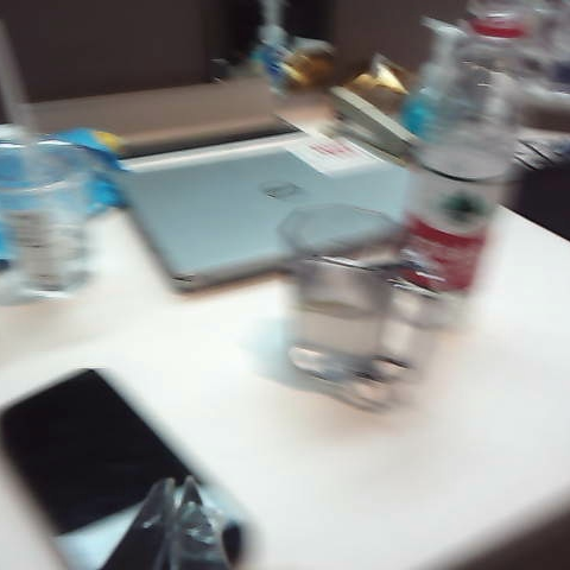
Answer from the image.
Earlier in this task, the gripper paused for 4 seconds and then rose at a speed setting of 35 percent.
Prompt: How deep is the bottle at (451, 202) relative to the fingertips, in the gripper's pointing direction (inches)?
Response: 11.2 inches

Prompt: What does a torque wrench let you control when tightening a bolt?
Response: It lets you control how much turning force is applied to the bolt.

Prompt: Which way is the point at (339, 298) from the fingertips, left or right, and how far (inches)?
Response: Right 2.9 inches

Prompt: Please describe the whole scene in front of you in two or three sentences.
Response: I'm looking at a cluttered white table, with a dark background behind it. A closed grey laptop lies toward the back, with a clear glass and a red-labelled plastic bottle near it and a clear plastic cup to the left. A black-screened phone is at the lower left, and the picture is blurred.

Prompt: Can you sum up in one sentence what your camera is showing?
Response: A blurry view of a white table with a closed laptop, a clear glass, a plastic bottle, a phone and a few other items on it.

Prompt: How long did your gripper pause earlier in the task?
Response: My gripper paused for 4 seconds.

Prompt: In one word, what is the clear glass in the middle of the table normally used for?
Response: Drinking

